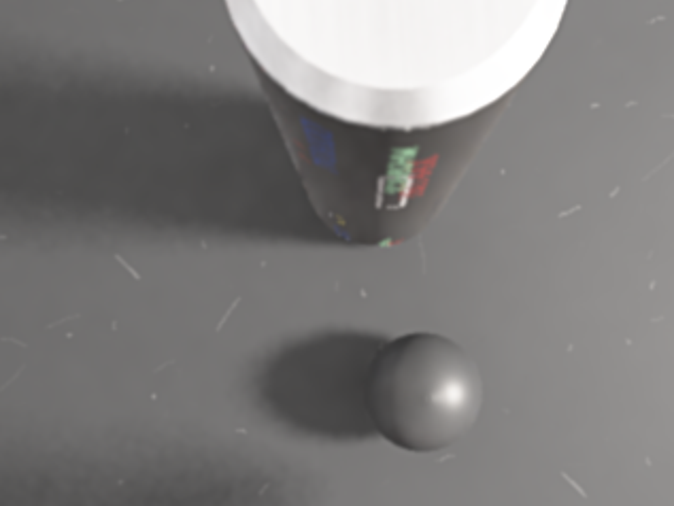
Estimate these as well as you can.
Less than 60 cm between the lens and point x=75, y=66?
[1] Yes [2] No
1
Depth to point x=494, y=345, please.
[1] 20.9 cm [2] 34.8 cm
1
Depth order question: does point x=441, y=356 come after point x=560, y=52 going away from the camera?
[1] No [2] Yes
1
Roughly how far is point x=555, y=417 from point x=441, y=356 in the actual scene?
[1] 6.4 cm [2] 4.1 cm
1
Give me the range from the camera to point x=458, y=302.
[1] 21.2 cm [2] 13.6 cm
1
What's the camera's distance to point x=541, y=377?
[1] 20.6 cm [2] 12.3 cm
1
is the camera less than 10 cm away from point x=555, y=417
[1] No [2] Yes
1
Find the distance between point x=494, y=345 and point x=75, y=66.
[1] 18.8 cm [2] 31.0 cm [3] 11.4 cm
1
